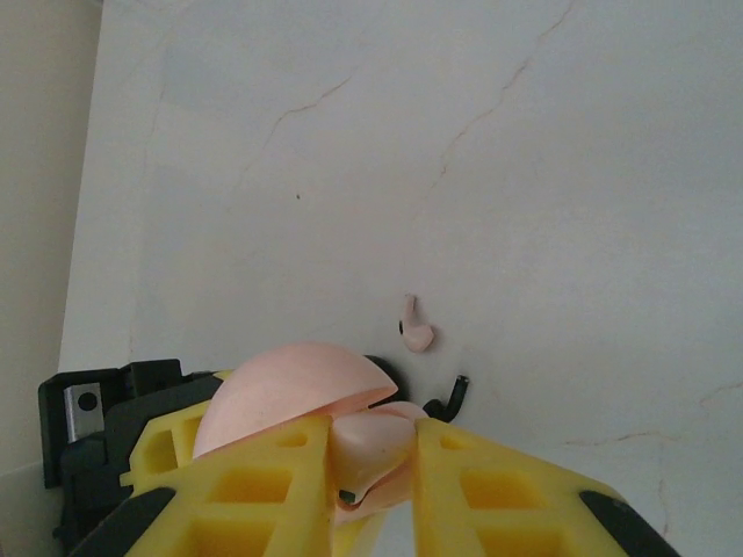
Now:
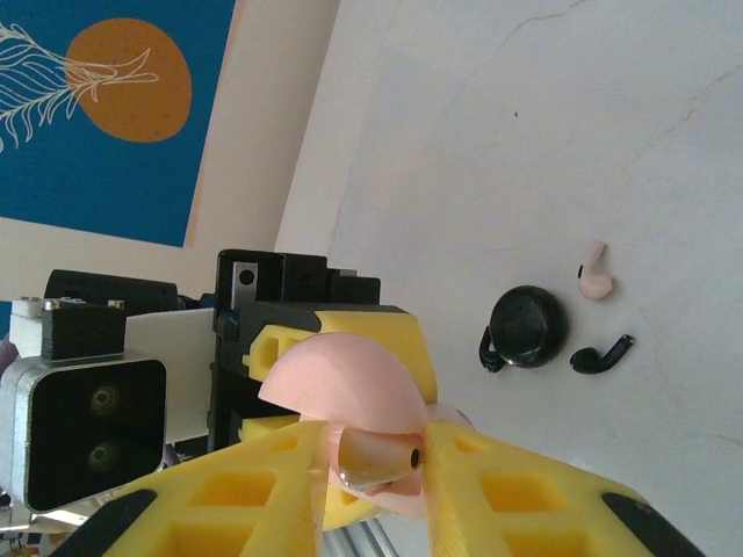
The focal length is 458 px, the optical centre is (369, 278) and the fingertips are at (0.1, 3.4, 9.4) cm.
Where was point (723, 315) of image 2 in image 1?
[530, 329]
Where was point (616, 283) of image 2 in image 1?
[435, 330]
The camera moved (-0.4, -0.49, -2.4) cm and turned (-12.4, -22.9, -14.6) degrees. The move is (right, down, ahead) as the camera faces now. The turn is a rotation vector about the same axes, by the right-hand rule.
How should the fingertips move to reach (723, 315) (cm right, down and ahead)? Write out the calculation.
In image 1: (530, 329)
Lens distortion: too large to triangulate
Depth by eye ≈ 19.5 cm
Right of the camera ≈ 15.3 cm
Down from the camera ≈ 1.6 cm
Offset = (right, down, depth) - fingertips = (15.3, 1.6, 19.5) - (0.1, 3.4, 9.4) = (15.2, -1.8, 10.1) cm
If I closed now, would that point be between the fingertips? no
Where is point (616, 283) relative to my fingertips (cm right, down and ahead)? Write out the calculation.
In image 1: (435, 330)
Lens distortion: small, but the parallax is too slight for a reliable depth
Depth by eye ≈ 23.9 cm
Right of the camera = (x - centre x) × depth / focal length = (616 - 369) × 23.9 / 458 = 12.9 cm
Down from the camera = (y - centre y) × depth / focal length = (283 - 278) × 23.9 / 458 = 0.3 cm
Offset = (right, down, depth) - fingertips = (12.9, 0.3, 23.9) - (0.1, 3.4, 9.4) = (12.8, -3.1, 14.5) cm
If I closed now, would that point be between the fingertips? no
